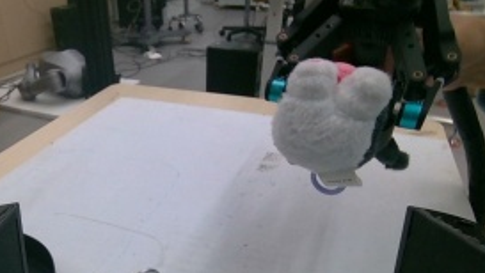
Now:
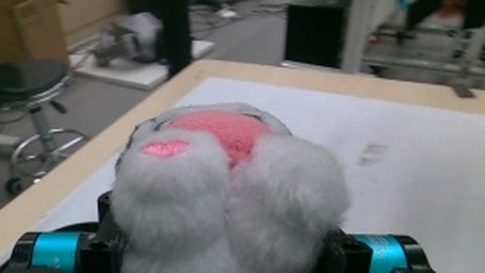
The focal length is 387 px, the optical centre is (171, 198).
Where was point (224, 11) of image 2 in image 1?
[151, 53]
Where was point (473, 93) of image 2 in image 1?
hidden
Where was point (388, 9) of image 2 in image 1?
hidden
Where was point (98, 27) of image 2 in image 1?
[24, 63]
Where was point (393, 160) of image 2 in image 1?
[288, 166]
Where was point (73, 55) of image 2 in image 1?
out of view
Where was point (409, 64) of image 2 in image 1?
hidden
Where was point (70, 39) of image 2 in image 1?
out of view
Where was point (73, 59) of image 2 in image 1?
out of view
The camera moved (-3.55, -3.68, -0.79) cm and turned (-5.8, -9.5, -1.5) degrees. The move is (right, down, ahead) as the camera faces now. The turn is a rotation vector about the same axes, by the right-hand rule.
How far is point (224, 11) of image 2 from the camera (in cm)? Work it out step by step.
Match in image 1: (151, 53)
Lens distortion: small
Corrected for the turn = (151, 53) rotated by (5.8, 9.5, 1.5) degrees = (221, 6)
Shift in y = 6 - 11 = -5 px, too small to triangulate
Estimated depth ≈ 322.8 cm
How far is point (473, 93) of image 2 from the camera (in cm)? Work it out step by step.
Match in image 1: hidden, so can't triangulate
Estimated depth ≈ 56.2 cm
